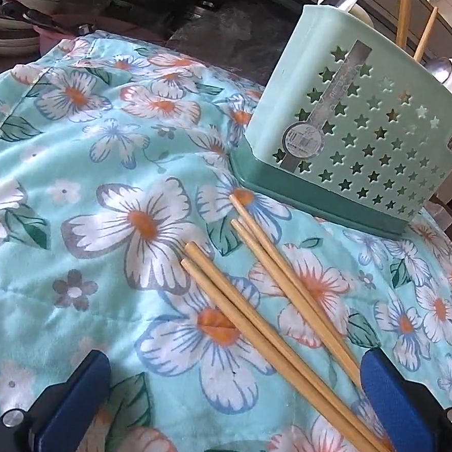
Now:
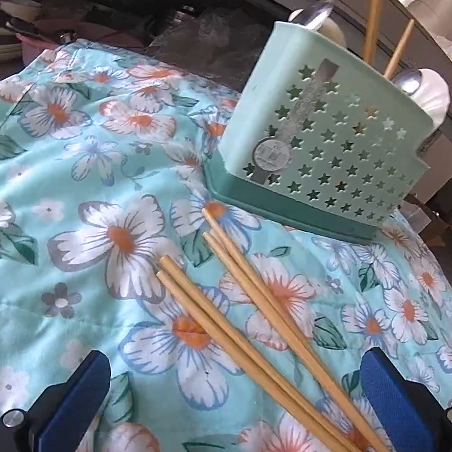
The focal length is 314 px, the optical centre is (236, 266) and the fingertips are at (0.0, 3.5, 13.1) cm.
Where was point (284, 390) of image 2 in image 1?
[318, 391]
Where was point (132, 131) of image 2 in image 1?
[154, 115]
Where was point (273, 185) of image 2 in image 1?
[304, 173]
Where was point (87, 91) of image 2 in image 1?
[107, 76]
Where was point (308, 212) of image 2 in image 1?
[339, 203]
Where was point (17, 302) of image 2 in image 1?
[24, 290]
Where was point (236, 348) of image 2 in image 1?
[267, 344]
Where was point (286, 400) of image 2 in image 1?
[320, 402]
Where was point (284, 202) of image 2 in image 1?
[314, 191]
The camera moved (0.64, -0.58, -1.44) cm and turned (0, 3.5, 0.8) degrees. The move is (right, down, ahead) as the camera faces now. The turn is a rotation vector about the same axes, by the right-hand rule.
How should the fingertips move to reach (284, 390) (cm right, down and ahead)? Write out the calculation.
In image 1: (318, 391)
Lens distortion: too large to triangulate
Depth ~ 15.5 cm
Right of the camera ~ 2.5 cm
Down from the camera ~ 6.5 cm
From the fingertips = (right, down, depth) - fingertips = (2.5, 6.5, 15.5) - (0.0, 3.5, 13.1) = (2.5, 3.0, 2.4) cm
Would the fingertips close on that exact spot? no
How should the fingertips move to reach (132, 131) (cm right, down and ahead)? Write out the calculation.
In image 1: (154, 115)
Lens distortion: too large to triangulate
Depth ~ 22.0 cm
Right of the camera ~ -8.2 cm
Down from the camera ~ -10.6 cm
From the fingertips = (right, down, depth) - fingertips = (-8.2, -10.6, 22.0) - (0.0, 3.5, 13.1) = (-8.2, -14.1, 8.9) cm
Would the fingertips close on that exact spot? no
